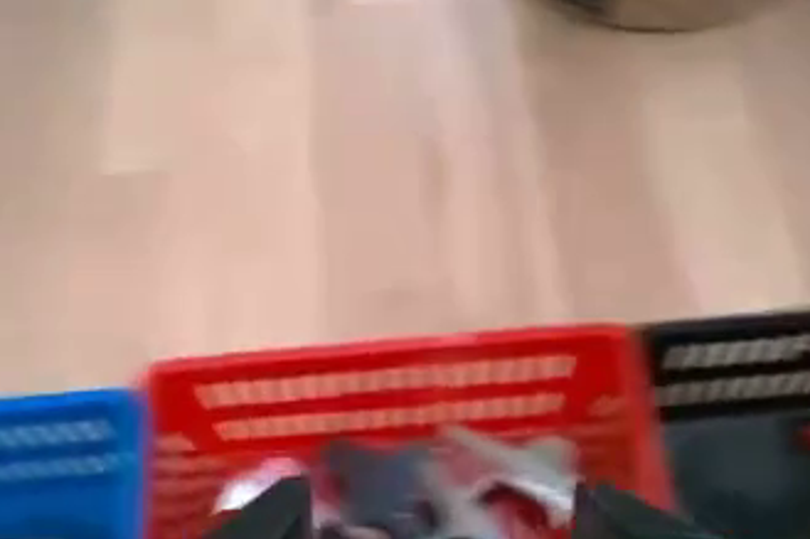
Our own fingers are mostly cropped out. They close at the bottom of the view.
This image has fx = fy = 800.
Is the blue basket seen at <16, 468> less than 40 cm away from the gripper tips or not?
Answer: Yes
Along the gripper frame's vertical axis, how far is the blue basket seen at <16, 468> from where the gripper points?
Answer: 6.9 cm down
